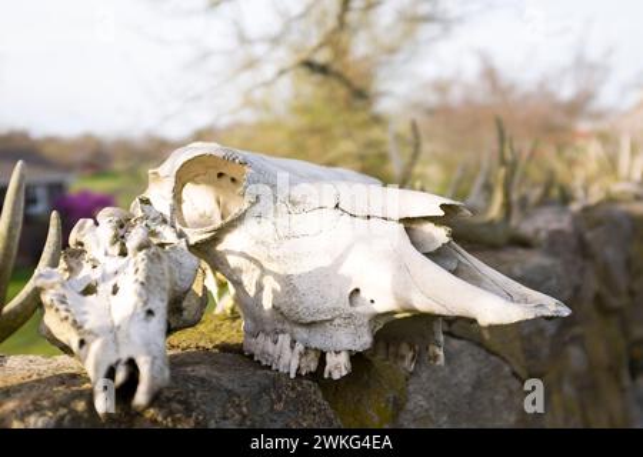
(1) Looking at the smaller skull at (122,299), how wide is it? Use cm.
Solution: Approximately 13.0 cm.
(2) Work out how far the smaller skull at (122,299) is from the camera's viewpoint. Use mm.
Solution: Approximately 762 mm.
